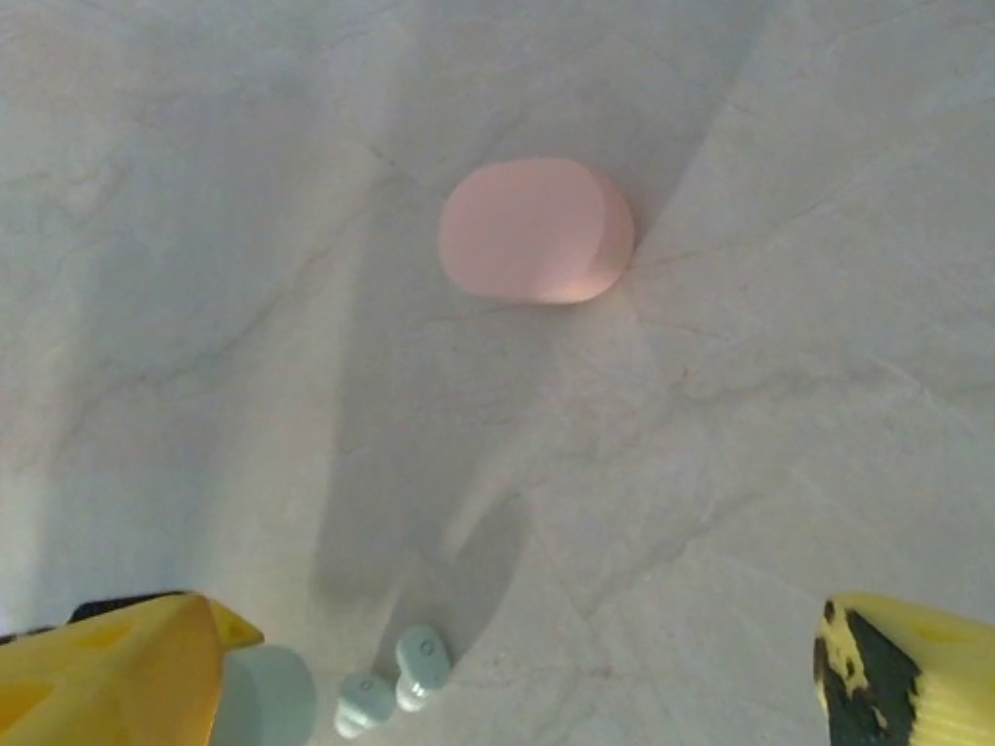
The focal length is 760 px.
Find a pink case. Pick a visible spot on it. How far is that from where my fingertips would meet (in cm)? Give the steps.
Where the fingertips would meet: pixel (515, 635), depth ≈ 9.3 cm
Pink case: pixel (536, 230), depth ≈ 21.5 cm
Forward = object depth - fingertip depth = 21.5 - 9.3 = 12.2 cm
Right of the fingertips ≈ 0.8 cm
Down from the fingertips ≈ -6.8 cm
Distance = √(forward² + right² + down²) = √(12.2² + 0.8² + (-6.8)²) = 14.0 cm
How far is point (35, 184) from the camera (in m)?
0.475
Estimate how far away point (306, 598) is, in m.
0.293
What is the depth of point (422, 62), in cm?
28.3
